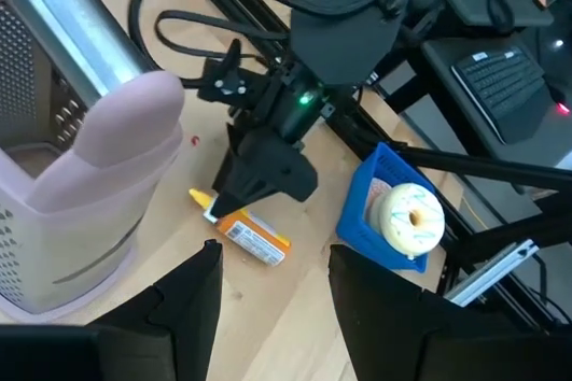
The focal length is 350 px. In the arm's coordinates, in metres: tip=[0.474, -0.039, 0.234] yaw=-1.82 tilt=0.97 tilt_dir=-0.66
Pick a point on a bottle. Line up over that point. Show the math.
Bottle: at (245, 229)
Spot straight below the gripper: (111, 341)
Gap right in the image ≈ 0.106 m
Gap up in the image ≈ 0.110 m
Image right, in the arm's axes = (cos(yaw), sin(yaw)) = (cos(-1.82), sin(-1.82)) = (-0.247, -0.969)
Image up, in the arm's axes = (-sin(yaw), cos(yaw)) = (0.969, -0.247)
Move = gap right * image right + gap up * image up = 0.106 * (-0.247, -0.969) + 0.110 * (0.969, -0.247) = (0.080, -0.130) m
New position = tip + move = (0.474, -0.039) + (0.080, -0.130) = (0.554, -0.169) m
Length of the move = sqrt(0.080^2 + (-0.130)^2) = 0.153 m
Lined up already (within 0.02 m)? 0.153 >= 0.02, so no
